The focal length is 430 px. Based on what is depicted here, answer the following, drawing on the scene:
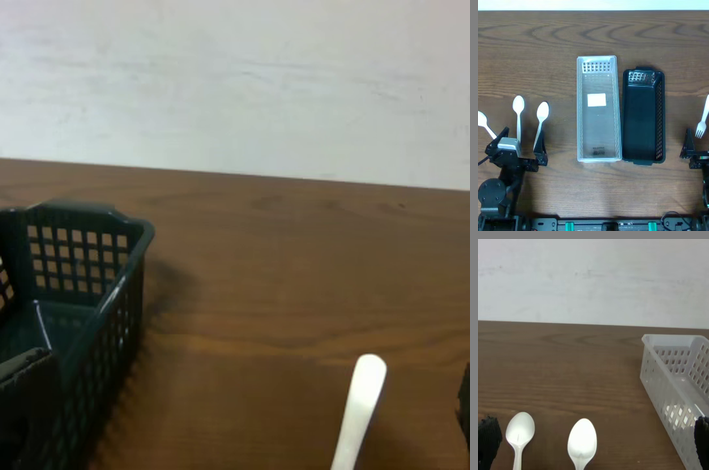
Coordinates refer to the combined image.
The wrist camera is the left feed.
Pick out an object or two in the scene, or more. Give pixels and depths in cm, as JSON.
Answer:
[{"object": "fork handle", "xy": [359, 408], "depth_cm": 28.5}]

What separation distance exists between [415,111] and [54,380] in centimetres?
56.5

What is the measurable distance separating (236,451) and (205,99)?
0.434m

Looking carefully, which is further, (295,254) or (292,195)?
(292,195)

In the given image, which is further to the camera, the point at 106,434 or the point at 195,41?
the point at 195,41

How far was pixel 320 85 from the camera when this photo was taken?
53.8 cm

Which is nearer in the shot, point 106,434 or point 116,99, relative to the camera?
point 106,434

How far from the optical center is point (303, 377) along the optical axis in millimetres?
308

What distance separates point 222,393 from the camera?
0.968 feet

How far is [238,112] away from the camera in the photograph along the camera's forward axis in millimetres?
566

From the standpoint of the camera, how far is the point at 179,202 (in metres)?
0.537

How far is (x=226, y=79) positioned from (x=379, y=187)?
0.264m

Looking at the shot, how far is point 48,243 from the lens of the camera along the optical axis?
1.115ft

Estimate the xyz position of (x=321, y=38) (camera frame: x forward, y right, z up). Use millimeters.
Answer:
(505, 105, 238)

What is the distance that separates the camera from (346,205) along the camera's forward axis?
552 millimetres

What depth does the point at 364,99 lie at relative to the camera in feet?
1.786

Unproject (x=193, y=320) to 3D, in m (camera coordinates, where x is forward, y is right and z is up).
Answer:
(0.357, -0.034, -0.071)

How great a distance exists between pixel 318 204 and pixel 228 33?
0.239 m
